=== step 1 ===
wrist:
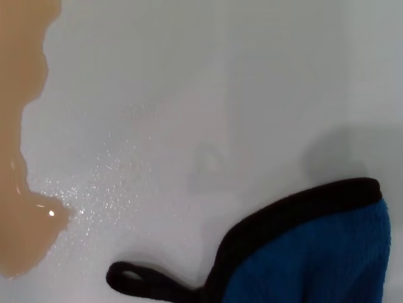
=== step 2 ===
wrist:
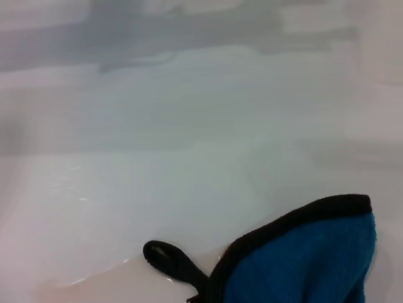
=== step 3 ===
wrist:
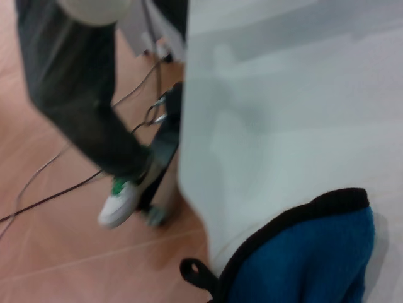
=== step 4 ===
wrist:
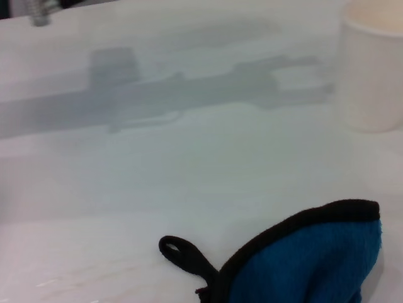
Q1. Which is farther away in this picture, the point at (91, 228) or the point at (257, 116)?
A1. Between the point at (91, 228) and the point at (257, 116), the more distant from the lens is the point at (257, 116).

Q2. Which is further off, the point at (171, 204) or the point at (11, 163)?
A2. When the point at (171, 204) and the point at (11, 163) are compared by camera distance, the farther is the point at (11, 163).

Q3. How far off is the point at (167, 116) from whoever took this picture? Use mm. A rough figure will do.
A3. The point at (167, 116) is at a depth of 371 mm.

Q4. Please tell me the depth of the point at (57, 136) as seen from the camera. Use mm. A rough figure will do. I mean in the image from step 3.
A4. The point at (57, 136) appears at a camera distance of 1605 mm.

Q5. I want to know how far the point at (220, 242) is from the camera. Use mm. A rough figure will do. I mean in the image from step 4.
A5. The camera is separated from the point at (220, 242) by 273 mm.

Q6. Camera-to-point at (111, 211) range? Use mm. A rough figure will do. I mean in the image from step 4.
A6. From the lens, the point at (111, 211) is about 301 mm away.

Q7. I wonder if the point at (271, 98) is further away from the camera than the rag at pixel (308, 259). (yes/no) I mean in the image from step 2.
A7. Yes

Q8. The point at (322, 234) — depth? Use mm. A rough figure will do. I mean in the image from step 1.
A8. The estimated depth of the point at (322, 234) from the camera is 223 mm.

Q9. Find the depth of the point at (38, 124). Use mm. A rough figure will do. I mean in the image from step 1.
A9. The point at (38, 124) lies at roughly 212 mm from the camera.

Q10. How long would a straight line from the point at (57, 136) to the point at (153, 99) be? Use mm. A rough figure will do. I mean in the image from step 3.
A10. A string stretched from the point at (57, 136) to the point at (153, 99) would measure 447 mm.

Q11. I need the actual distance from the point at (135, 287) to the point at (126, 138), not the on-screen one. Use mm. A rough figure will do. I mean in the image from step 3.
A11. Taking depth into account, the point at (135, 287) and the point at (126, 138) are 418 mm apart.

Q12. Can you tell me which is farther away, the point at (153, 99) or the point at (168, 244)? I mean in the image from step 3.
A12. In terms of distance to the camera, between the point at (153, 99) and the point at (168, 244) the larger belongs to the point at (153, 99).

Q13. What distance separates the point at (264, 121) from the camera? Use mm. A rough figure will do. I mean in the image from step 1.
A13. The range from the camera to the point at (264, 121) is 208 mm.

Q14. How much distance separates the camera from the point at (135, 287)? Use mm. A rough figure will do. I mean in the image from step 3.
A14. Looking through the camera, the point at (135, 287) is about 1077 mm away.

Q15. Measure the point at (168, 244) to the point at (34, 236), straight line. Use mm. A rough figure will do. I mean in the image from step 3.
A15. Taking depth into account, the point at (168, 244) and the point at (34, 236) are 527 mm apart.

